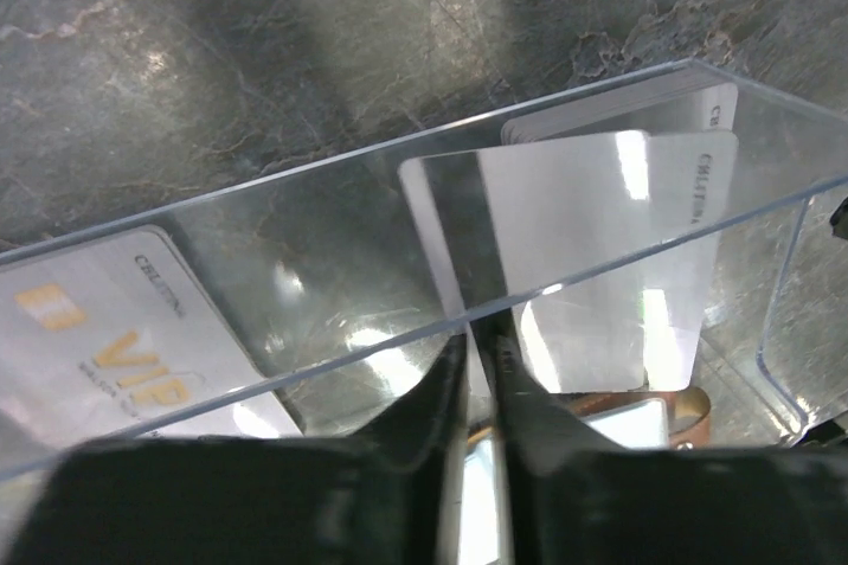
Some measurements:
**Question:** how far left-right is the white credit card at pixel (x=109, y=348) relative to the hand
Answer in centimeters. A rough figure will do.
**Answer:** left: 9 cm

